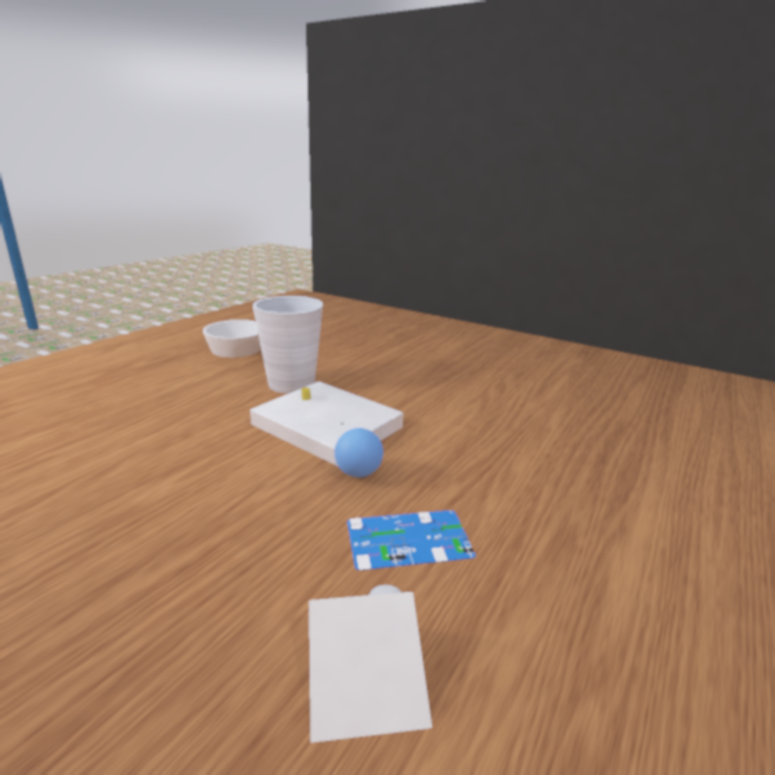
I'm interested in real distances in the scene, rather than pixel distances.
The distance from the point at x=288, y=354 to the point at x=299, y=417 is 97 millimeters.
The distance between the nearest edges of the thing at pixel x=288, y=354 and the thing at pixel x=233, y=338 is 81 millimeters.
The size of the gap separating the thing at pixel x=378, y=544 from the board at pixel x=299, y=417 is 77 millimeters.
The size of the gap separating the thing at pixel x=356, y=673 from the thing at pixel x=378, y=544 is 49 millimeters.
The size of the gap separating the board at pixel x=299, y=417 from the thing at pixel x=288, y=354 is 17 millimeters.
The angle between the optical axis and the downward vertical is 66°.
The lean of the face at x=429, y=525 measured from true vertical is 90°.
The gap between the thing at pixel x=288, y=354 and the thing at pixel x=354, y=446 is 160 millimeters.
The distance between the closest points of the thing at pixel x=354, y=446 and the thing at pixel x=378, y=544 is 45 millimeters.
